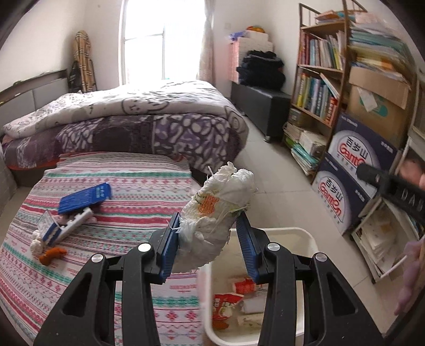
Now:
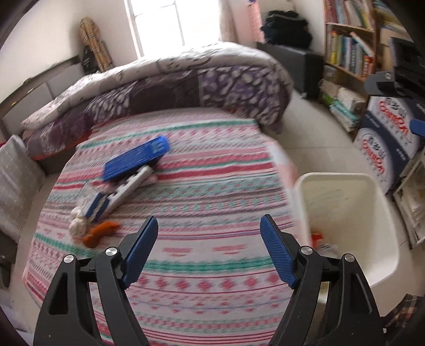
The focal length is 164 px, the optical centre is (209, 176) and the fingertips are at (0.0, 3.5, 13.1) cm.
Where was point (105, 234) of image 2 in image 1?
[55, 257]
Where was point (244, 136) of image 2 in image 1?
[176, 188]
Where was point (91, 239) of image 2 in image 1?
[45, 258]
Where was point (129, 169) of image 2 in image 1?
[77, 208]
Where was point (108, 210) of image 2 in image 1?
[59, 238]
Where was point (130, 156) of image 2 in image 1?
[80, 197]
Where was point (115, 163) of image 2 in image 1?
[68, 200]
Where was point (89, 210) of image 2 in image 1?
[46, 235]
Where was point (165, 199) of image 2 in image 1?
[100, 238]
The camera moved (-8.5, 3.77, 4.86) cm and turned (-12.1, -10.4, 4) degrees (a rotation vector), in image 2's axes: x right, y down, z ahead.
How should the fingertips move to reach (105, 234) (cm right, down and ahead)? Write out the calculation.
Same point in image 1: (55, 257)
Lens distortion: too large to triangulate
Depth by eye ≈ 22.4 cm
Right of the camera ≈ -17.6 cm
Down from the camera ≈ 9.9 cm
Offset = (right, down, depth) - fingertips = (-17.6, 9.9, 22.4) - (0.0, 3.5, 13.1) = (-17.6, 6.4, 9.3) cm
Is that point where the fingertips would close? no
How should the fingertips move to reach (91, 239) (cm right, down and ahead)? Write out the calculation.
Same point in image 1: (45, 258)
Lens distortion: too large to triangulate
Depth by eye ≈ 20.8 cm
Right of the camera ≈ -19.7 cm
Down from the camera ≈ 10.5 cm
Offset = (right, down, depth) - fingertips = (-19.7, 10.5, 20.8) - (0.0, 3.5, 13.1) = (-19.7, 7.0, 7.7) cm
Is that point where the fingertips would close? no
